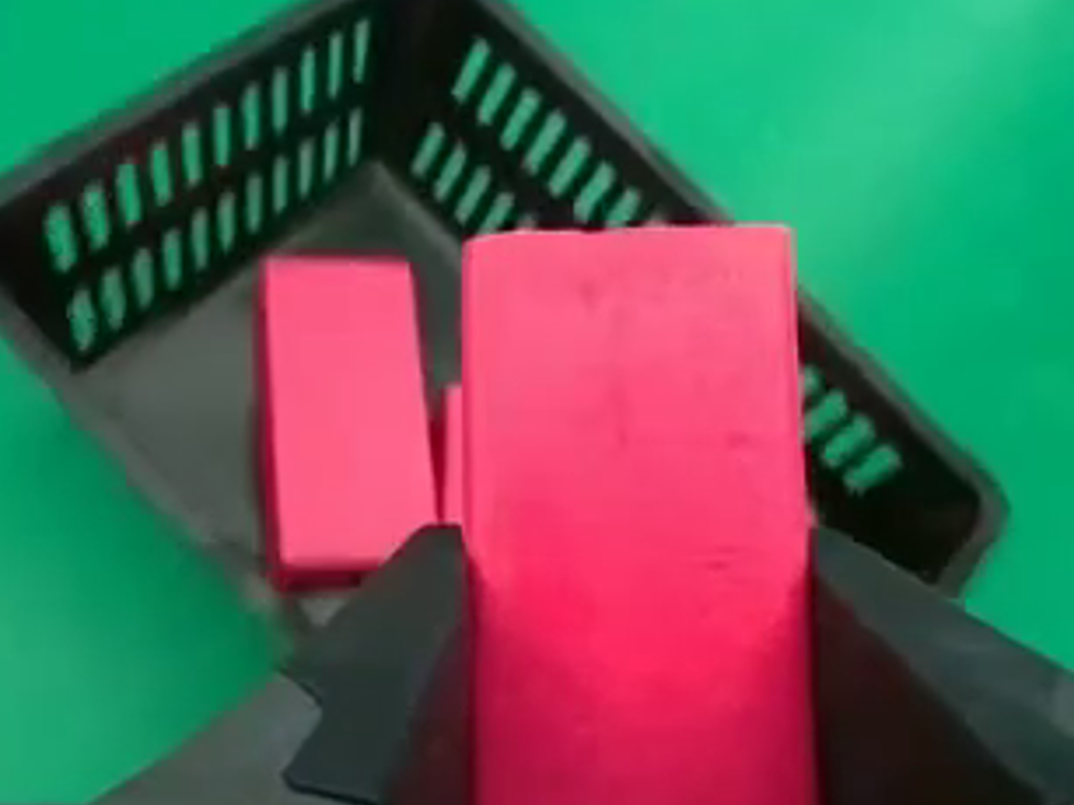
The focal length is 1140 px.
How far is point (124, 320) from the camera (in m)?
0.219
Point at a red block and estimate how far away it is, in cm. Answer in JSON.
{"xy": [638, 516], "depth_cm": 9.5}
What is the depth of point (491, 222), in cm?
24.6
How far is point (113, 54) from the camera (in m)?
0.251
